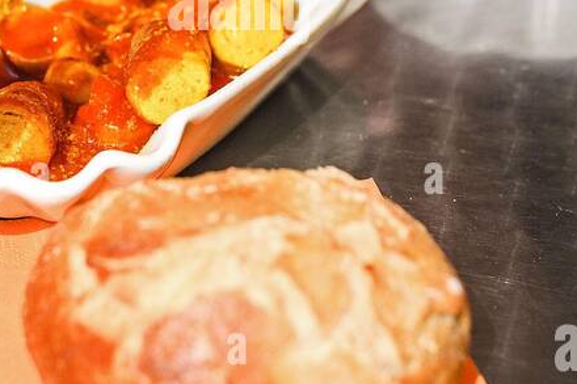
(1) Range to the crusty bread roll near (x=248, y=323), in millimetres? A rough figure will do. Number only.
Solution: 385
